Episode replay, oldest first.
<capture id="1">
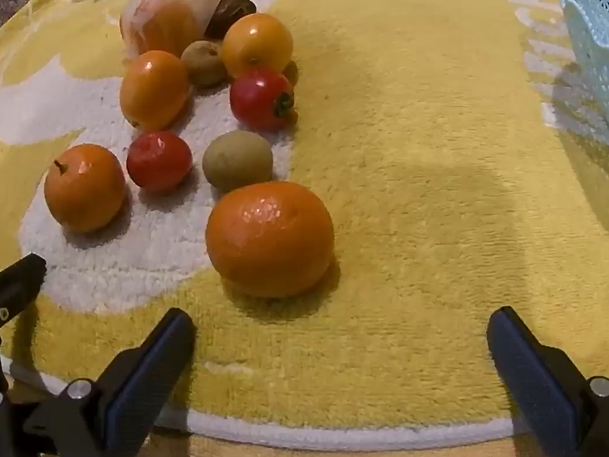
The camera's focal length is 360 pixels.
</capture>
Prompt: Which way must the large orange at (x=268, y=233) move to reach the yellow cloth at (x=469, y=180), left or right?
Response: right

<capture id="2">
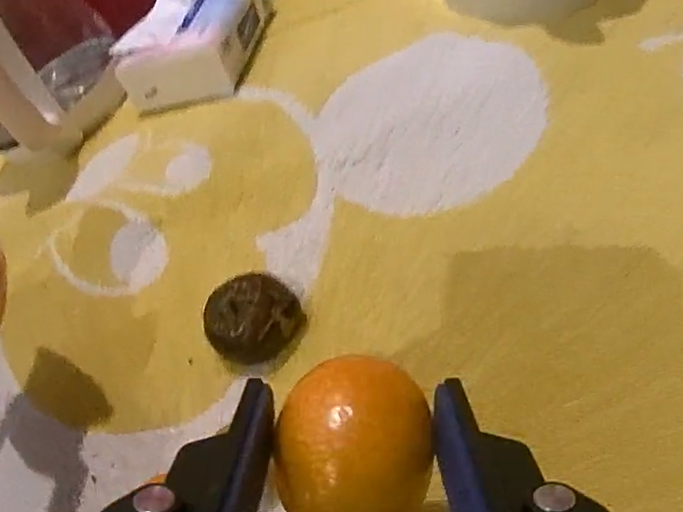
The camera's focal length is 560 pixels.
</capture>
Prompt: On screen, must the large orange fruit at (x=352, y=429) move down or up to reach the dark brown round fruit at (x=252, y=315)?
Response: up

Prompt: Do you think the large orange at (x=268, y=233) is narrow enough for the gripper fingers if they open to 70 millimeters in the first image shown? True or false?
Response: true

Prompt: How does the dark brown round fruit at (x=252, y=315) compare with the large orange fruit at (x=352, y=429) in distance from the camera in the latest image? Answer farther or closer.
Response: farther

